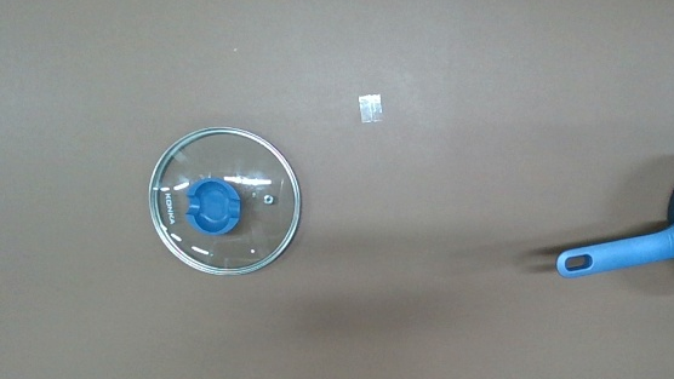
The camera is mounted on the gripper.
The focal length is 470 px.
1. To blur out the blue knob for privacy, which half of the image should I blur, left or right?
Left
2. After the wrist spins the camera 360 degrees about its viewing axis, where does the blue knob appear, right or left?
Left
